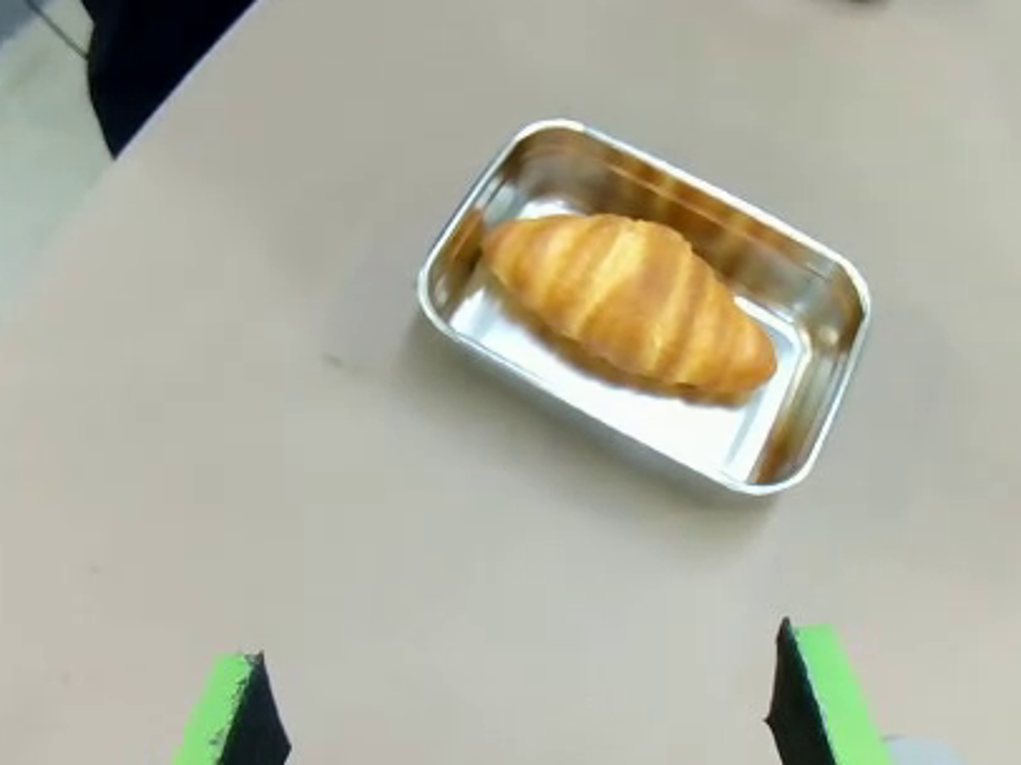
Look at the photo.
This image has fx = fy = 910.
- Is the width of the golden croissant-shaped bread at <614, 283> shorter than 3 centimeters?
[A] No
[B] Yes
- [A]
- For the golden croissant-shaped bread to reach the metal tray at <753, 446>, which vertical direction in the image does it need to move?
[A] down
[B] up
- [A]
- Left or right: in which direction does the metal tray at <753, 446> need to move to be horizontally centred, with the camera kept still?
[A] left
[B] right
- [A]
